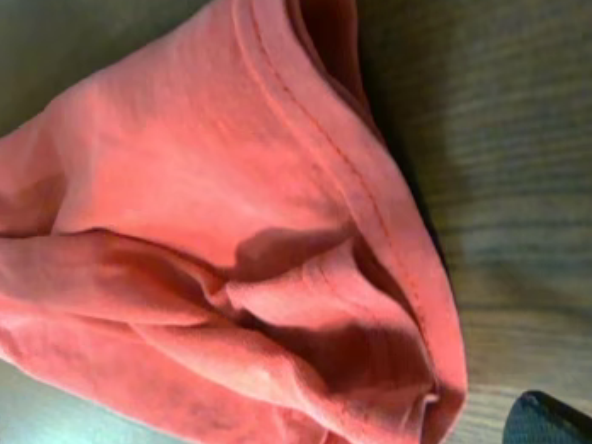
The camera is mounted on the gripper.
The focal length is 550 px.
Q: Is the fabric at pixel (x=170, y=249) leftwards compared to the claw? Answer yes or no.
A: yes
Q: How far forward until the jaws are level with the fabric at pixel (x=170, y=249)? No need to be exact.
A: 95 millimeters
